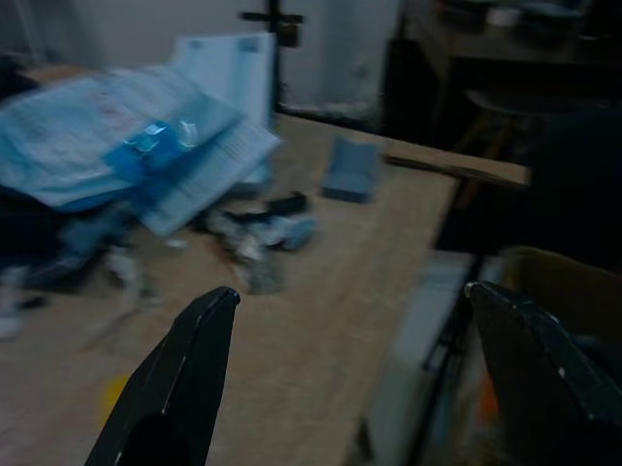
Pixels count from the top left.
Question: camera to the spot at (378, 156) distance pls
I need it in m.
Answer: 0.40 m, roughly.

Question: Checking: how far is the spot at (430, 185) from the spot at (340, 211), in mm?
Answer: Somewhere around 102 mm.

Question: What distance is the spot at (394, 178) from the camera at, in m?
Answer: That's 0.39 m.

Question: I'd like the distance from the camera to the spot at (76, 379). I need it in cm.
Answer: 22 cm from the camera.

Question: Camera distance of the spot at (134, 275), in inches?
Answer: I'd say 11 in.

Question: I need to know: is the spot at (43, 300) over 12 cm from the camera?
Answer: Yes.

